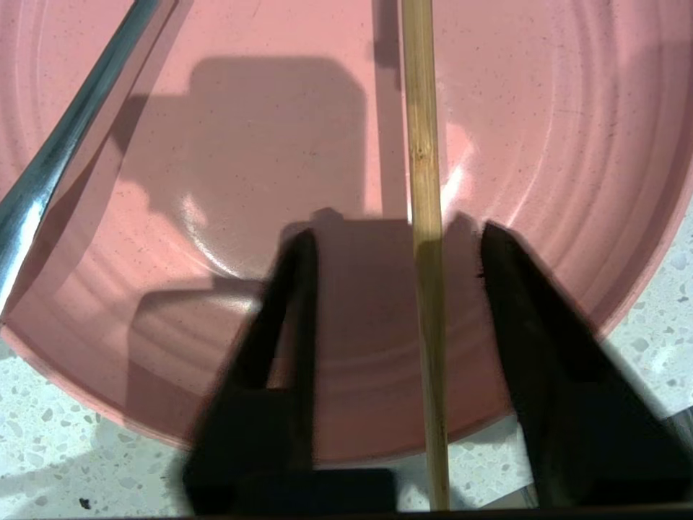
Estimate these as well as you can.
d(the slim silver metal spoon located at (13, 223), pixel (37, 355)): 3.4 centimetres.
the slim silver metal spoon located at (13, 223) depth from viewpoint: 11.7 centimetres.
depth of pixel (37, 355): 12.2 centimetres.
3D distance between pixel (590, 118) and pixel (184, 318): 13.3 centimetres.
range to pixel (590, 118): 13.2 centimetres.
depth of pixel (227, 247): 14.6 centimetres.
